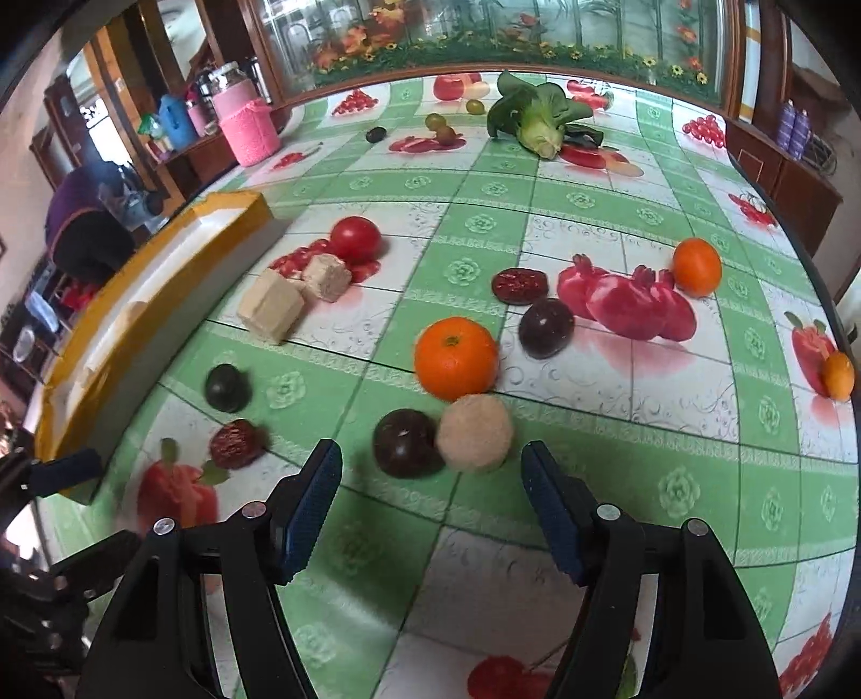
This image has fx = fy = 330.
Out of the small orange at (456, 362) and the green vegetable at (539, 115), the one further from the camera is the green vegetable.
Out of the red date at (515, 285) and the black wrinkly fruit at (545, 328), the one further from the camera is the red date.
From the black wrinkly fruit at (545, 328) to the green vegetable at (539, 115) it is 25.3 cm.
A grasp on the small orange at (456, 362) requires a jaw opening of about 3.4 cm.
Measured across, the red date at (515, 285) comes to 1.9 cm.
